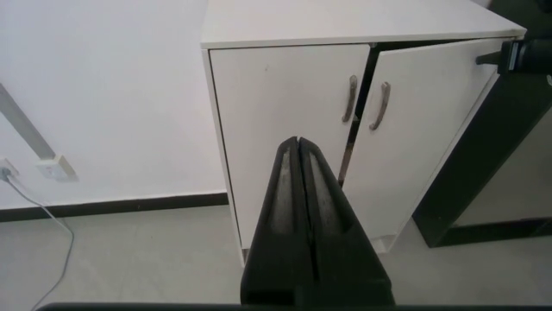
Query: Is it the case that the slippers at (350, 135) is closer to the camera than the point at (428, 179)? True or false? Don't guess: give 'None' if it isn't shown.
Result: None
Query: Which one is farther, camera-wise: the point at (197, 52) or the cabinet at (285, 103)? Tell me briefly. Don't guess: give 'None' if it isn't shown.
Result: The point at (197, 52).
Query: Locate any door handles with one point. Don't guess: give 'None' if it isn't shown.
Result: (384, 105)
